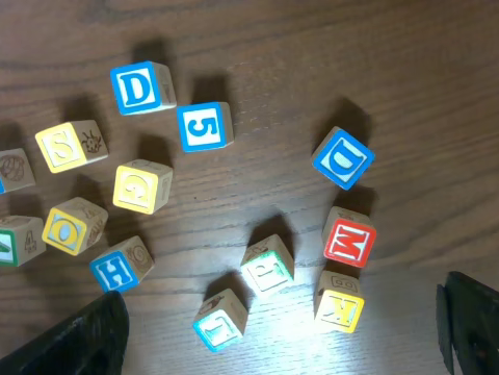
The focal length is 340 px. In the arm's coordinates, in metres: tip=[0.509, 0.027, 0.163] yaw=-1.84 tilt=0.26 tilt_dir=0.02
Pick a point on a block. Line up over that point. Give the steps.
Block: pixel (342, 157)
Going straight down, the gripper lands at: (290, 193)
Offset right in the image ~ 0.034 m
Offset up in the image ~ 0.030 m
Image right, in the arm's axes = (cos(yaw), sin(yaw)) = (cos(-1.84), sin(-1.84)) = (-0.266, -0.964)
Image up, in the arm's axes = (-sin(yaw), cos(yaw)) = (0.964, -0.266)
Move = offset right * image right + offset up * image up = 0.034 * (-0.266, -0.964) + 0.030 * (0.964, -0.266) = (0.020, -0.041) m
Goal = tip + move = (0.509, 0.027) + (0.020, -0.041) = (0.529, -0.014) m
Distance to move = sqrt(0.020**2 + (-0.041)**2) = 0.046 m
Lined up to begin with (within 0.02 m)? 0.046 >= 0.02, so no
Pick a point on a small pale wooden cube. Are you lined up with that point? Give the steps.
Small pale wooden cube: pixel (11, 244)
Going straight down, the gripper lands at: (290, 193)
Offset right in the image ~ -0.212 m
Offset up in the image ~ -0.040 m
Image right, in the arm's axes = (cos(yaw), sin(yaw)) = (cos(-1.84), sin(-1.84)) = (-0.266, -0.964)
Image up, in the arm's axes = (-sin(yaw), cos(yaw)) = (0.964, -0.266)
Move = offset right * image right + offset up * image up = -0.212 * (-0.266, -0.964) + (-0.040) * (0.964, -0.266) = (0.018, 0.215) m
Goal = tip + move = (0.509, 0.027) + (0.018, 0.215) = (0.527, 0.242) m
Distance to move = sqrt(0.018**2 + 0.215**2) = 0.216 m
Lined up (within 0.02 m)? 0.216 >= 0.02, so no
